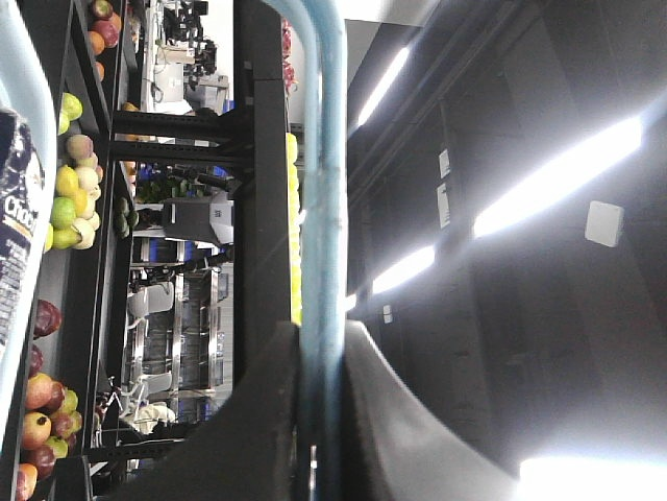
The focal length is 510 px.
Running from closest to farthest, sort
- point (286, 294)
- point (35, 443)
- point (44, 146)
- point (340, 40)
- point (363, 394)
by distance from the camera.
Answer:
point (363, 394)
point (340, 40)
point (44, 146)
point (35, 443)
point (286, 294)

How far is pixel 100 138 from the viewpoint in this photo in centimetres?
180.9

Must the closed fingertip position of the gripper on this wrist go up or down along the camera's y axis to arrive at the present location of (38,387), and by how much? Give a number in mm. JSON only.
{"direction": "down", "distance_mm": 299}

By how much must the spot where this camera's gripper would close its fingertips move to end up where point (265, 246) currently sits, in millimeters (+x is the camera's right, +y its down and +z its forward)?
(-170, 27, 1429)

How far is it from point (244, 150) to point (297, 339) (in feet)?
6.30

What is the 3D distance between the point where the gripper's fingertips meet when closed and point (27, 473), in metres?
1.16

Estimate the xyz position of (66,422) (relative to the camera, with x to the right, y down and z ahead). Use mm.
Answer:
(-648, 493, 1321)

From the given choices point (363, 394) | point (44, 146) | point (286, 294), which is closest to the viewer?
point (363, 394)

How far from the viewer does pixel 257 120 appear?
5.453 feet

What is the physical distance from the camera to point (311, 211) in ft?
0.39

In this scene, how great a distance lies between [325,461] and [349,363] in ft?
0.06

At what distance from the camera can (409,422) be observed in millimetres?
78

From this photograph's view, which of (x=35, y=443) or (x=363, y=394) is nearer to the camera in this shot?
(x=363, y=394)

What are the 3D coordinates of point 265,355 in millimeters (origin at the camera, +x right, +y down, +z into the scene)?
(-11, 24, 97)

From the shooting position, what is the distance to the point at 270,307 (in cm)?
149.0

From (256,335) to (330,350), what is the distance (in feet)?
4.79

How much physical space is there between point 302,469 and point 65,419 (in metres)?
1.45

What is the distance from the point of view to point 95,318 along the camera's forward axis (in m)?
1.63

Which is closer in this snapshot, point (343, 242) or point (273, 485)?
point (273, 485)

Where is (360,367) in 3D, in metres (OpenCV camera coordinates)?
(0.007, 0.026, 0.096)

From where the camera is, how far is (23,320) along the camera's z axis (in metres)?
0.23

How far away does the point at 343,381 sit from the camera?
11.1 cm

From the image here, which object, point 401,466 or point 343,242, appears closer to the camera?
point 401,466

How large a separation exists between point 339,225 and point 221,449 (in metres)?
0.06

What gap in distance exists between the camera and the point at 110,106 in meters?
1.89

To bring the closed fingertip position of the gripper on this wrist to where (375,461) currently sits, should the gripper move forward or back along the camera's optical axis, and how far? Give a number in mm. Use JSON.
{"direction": "back", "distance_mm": 46}

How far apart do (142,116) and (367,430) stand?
2.06 m
